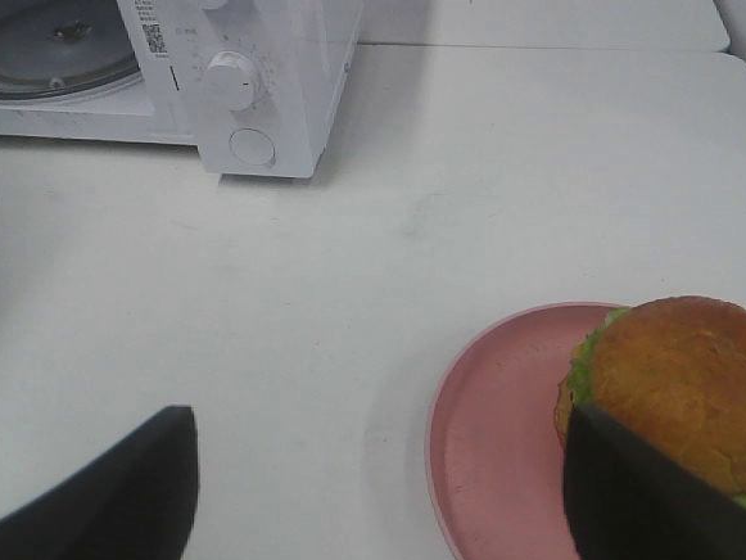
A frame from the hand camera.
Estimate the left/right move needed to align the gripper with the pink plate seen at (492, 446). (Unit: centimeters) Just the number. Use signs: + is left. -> -6.9
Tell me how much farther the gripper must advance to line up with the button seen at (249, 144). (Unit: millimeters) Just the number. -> 415
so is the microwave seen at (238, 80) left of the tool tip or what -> yes
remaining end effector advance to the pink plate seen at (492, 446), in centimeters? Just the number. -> 21.7
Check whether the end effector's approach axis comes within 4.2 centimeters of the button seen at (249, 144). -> no
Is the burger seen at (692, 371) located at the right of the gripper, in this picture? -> yes
